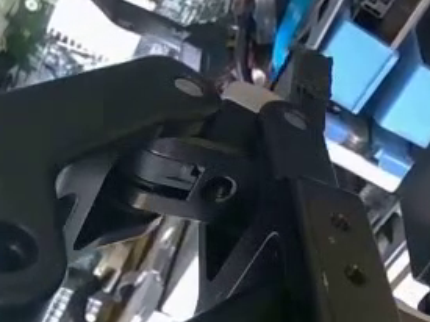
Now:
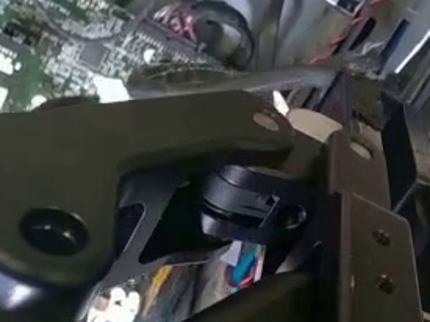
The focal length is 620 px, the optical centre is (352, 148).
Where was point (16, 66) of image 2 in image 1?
out of view
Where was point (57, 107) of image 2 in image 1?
on the gripper
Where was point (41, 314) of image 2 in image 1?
on the gripper
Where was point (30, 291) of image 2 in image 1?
on the gripper
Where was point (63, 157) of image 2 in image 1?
on the gripper
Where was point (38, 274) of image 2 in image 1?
on the gripper
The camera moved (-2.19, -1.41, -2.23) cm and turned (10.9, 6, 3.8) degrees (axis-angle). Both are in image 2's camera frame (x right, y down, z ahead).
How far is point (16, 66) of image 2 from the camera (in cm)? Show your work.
In image 1: out of view, so can't triangulate
Depth: about 31.8 cm
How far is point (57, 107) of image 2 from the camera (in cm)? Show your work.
In image 1: it moves with the camera, so can't triangulate
Depth: about 8.8 cm
